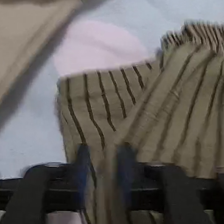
**Work out how far the point at (x=111, y=98) is from the camera's viewpoint. Answer in mm. Just the number.**
184

**Checking: how far is the point at (x=55, y=14) from my camera right now? Answer in mm. Just the number.**
207

**Camera-to-point at (x=128, y=19) range? Answer in mm. Just the number.**
255

**Where along the depth axis is the point at (x=78, y=36), counting from the camera? Answer in mm. Just the number.**
237

